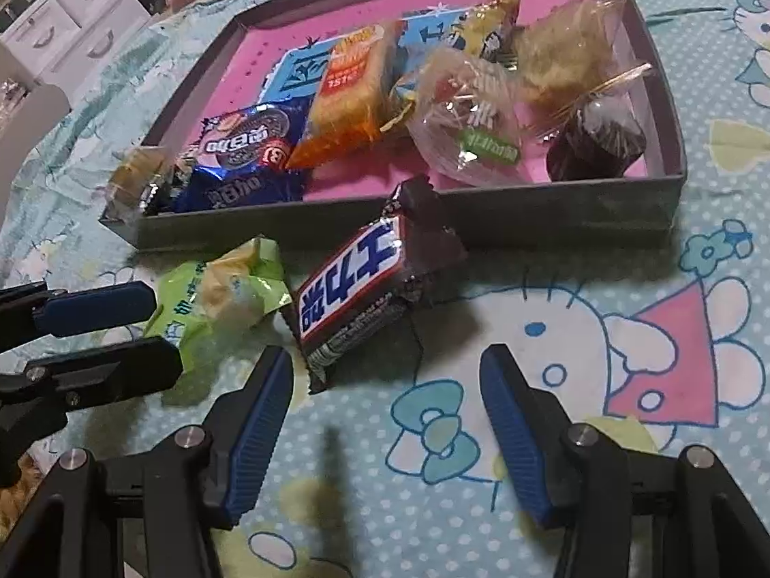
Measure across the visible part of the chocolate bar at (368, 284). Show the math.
Physical size ≈ 2.9 cm
Opposite edges: (337, 251), (399, 317)
Size in pixels = √((399 - 337)² + (317 - 251)²) = 91 px
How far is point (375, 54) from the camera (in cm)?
18.9
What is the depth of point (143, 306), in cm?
16.5
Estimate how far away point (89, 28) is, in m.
1.070
